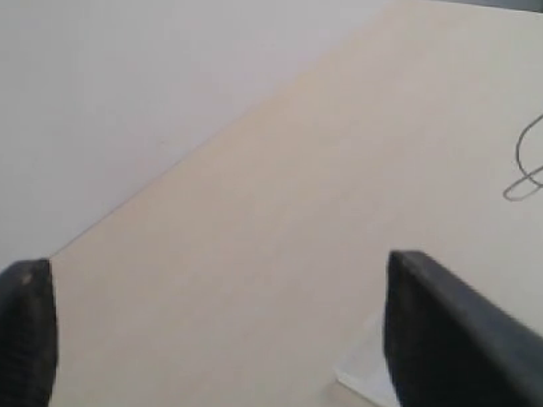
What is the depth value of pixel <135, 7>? roughly 73.6 centimetres
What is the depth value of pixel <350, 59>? roughly 101.0 centimetres
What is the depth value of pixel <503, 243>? roughly 67.0 centimetres
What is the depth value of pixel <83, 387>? roughly 62.8 centimetres
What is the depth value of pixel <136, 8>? roughly 73.8 centimetres
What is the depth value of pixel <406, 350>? roughly 11.4 centimetres
